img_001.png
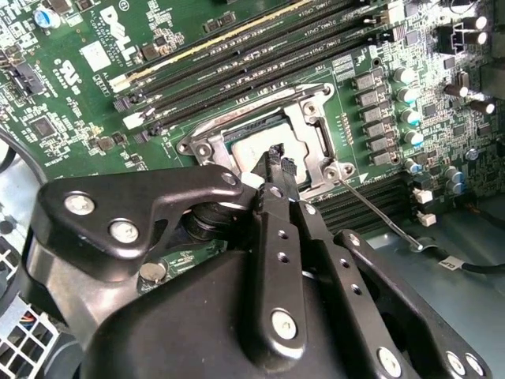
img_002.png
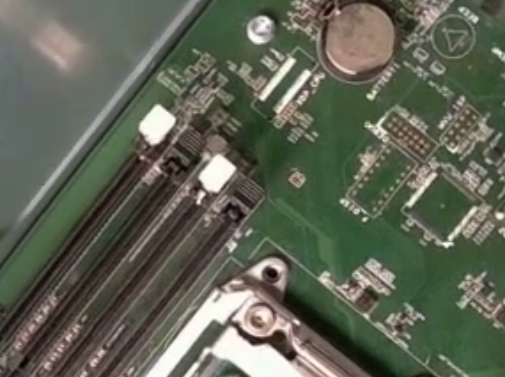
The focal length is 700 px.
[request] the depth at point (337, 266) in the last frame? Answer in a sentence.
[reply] Along the camera's viewing axis, point (337, 266) in the last frame is 0.202 metres out.
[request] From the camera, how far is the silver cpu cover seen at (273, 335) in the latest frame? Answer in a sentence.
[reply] The distance from the camera to the silver cpu cover seen at (273, 335) in the latest frame is 0.197 metres.
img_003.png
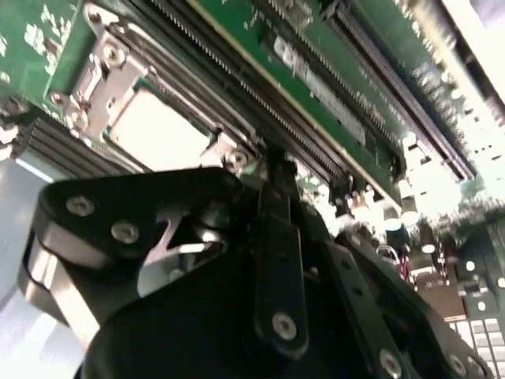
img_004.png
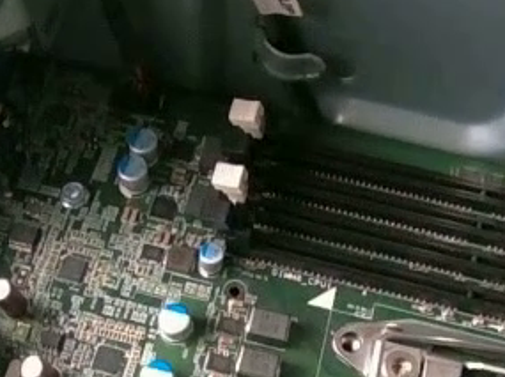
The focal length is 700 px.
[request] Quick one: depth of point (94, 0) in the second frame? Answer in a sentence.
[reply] In camera coordinates, point (94, 0) in the second frame has a depth of 0.144 metres.
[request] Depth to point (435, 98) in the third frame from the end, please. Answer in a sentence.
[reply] The camera sees point (435, 98) in the third frame from the end at a depth of 0.205 metres.
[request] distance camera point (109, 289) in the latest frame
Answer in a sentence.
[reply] The camera's distance to point (109, 289) in the latest frame comes out to 0.182 metres.
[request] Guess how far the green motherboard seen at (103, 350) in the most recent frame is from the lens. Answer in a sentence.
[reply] The green motherboard seen at (103, 350) in the most recent frame has a depth from the camera of 0.174 metres.
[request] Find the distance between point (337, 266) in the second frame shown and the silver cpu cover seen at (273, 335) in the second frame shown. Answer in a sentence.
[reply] The 3D distance between point (337, 266) in the second frame shown and the silver cpu cover seen at (273, 335) in the second frame shown comes to 0.027 metres.
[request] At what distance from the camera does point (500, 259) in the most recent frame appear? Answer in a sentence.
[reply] The depth at point (500, 259) in the most recent frame is 0.188 metres.
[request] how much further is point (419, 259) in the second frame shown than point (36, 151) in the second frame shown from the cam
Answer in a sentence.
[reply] Taking point (36, 151) in the second frame shown as the reference, point (419, 259) in the second frame shown is farther away by 0.029 metres.
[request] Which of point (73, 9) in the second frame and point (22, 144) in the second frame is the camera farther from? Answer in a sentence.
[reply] Depth comparison of point (73, 9) in the second frame and point (22, 144) in the second frame: the farther is point (22, 144) in the second frame.
